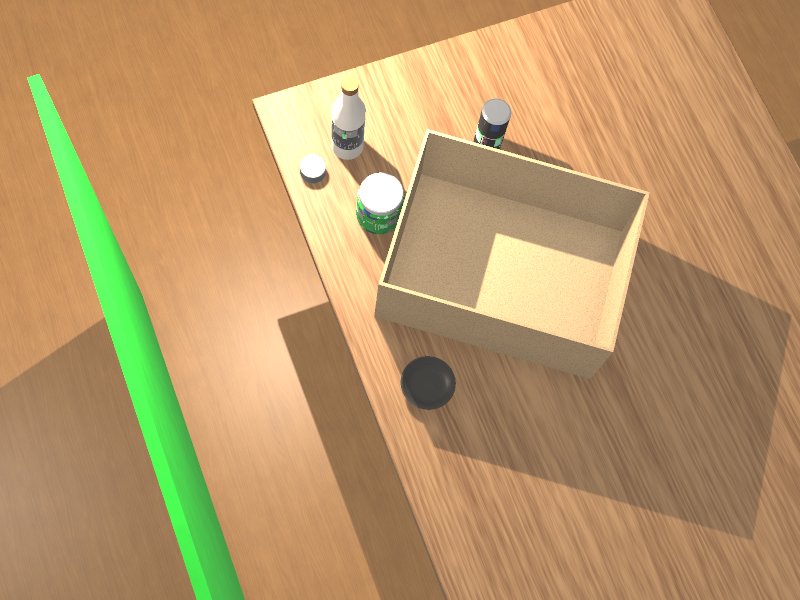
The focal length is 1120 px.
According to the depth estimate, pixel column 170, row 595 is 261 cm from the camera.
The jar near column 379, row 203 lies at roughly 197 cm from the camera.
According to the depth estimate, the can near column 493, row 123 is 200 cm from the camera.
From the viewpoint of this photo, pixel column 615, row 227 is 208 cm away.
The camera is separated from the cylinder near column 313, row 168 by 206 cm.
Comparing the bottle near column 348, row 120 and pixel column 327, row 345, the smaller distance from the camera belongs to the bottle near column 348, row 120.
